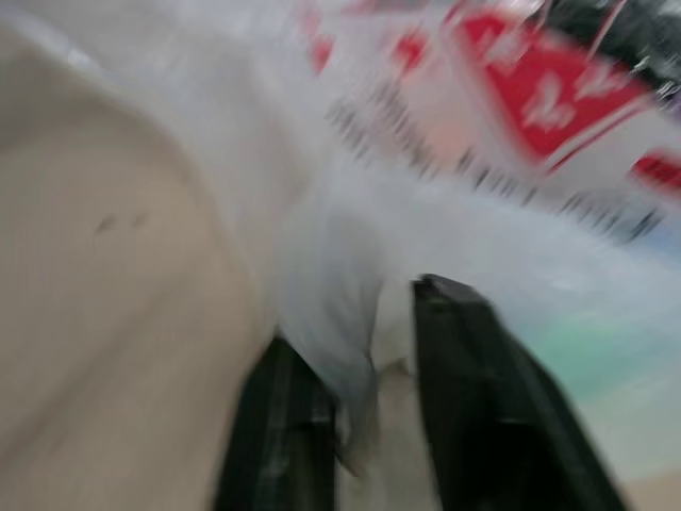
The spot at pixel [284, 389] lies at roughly 6.6 cm from the camera.
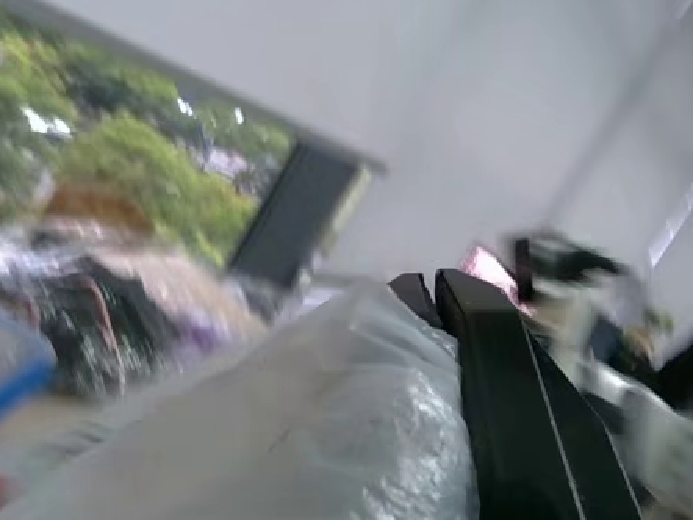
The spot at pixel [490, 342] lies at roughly 7.4 cm from the camera.
